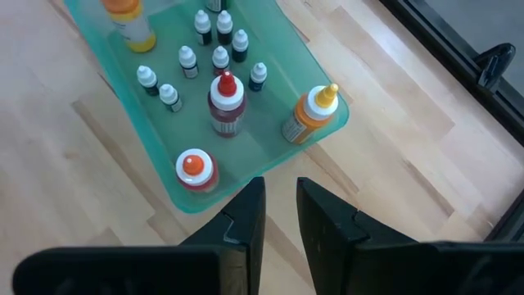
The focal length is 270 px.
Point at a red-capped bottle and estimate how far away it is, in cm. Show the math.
Position in the image: (226, 98)
Opposite edges: (208, 104), (245, 104)
Size in the image = 245 - 208 = 37 px
Actual size ≈ 3.1 cm
Depth = focal length · actual size / size in the image = 270 · 3.1 / 37 = 22.6 cm
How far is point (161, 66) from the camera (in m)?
0.316
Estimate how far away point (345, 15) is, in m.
0.364
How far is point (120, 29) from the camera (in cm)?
27.5
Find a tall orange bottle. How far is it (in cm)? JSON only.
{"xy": [315, 107], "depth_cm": 22.5}
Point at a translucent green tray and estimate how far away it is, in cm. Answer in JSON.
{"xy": [172, 132], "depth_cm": 30.1}
